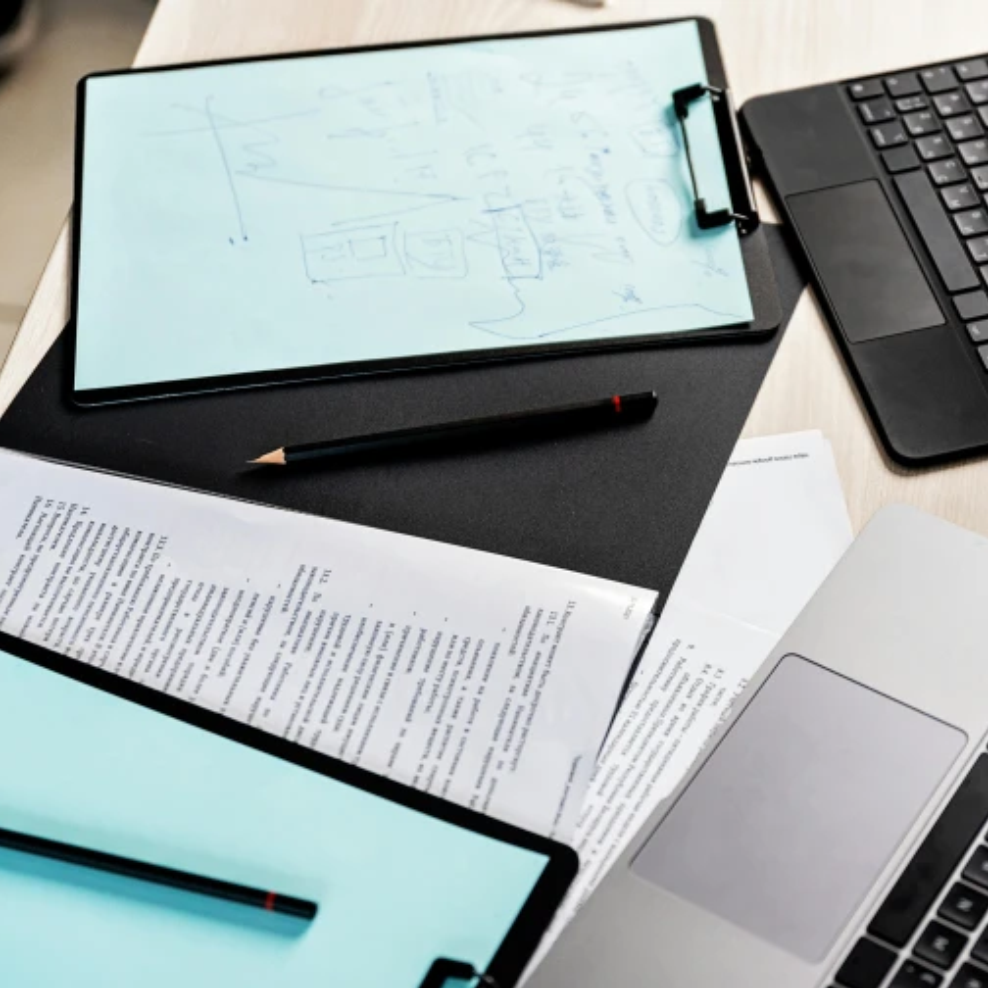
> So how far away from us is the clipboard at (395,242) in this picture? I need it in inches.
35.5 in.
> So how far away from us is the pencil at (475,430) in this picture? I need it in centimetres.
85.1 cm.
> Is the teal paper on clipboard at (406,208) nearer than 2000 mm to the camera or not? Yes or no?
Yes.
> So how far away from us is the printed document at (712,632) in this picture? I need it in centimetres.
81.1 cm.
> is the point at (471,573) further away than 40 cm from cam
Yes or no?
Yes.
